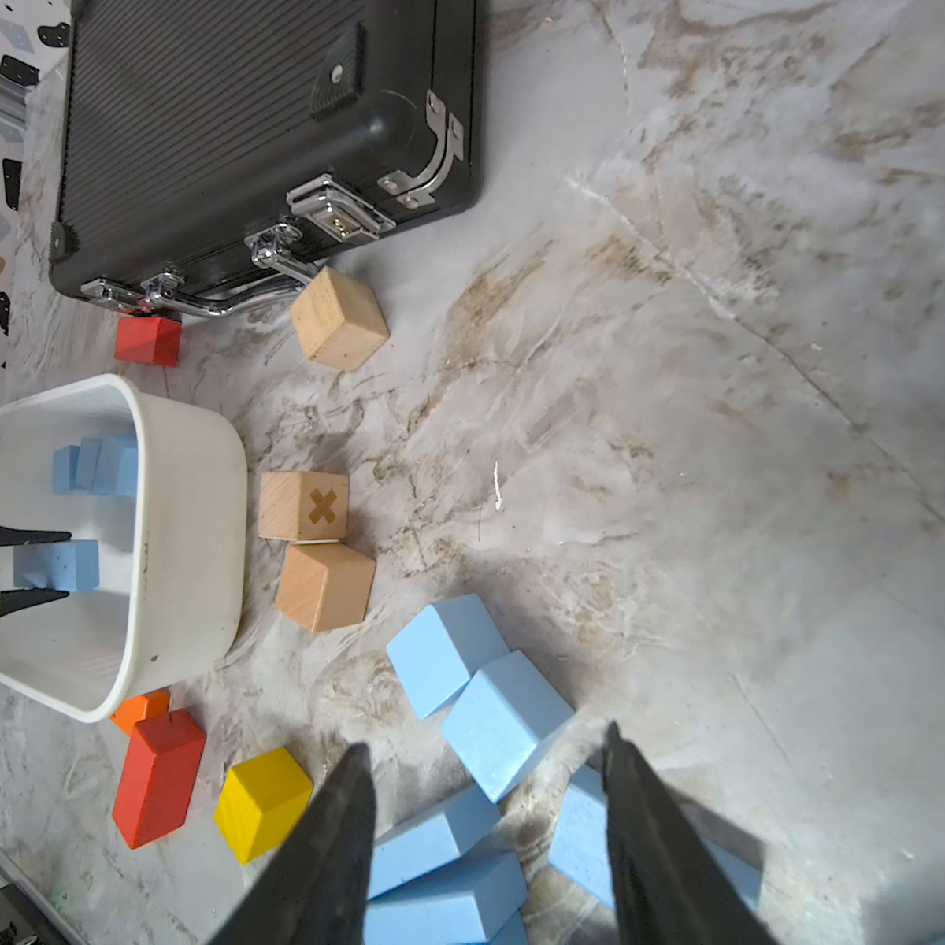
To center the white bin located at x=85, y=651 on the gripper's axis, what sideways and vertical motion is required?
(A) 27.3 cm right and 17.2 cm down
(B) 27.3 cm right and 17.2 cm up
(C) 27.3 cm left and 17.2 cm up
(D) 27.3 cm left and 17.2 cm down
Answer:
D
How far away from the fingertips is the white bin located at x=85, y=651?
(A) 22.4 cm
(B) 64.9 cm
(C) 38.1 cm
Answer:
C
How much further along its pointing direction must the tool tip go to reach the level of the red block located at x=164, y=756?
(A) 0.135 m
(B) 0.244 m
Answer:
A
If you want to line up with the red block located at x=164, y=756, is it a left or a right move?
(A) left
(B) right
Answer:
A
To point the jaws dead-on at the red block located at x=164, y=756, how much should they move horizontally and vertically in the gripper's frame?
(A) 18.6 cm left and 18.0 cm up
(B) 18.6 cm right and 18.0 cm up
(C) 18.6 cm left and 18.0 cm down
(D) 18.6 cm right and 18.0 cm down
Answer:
C
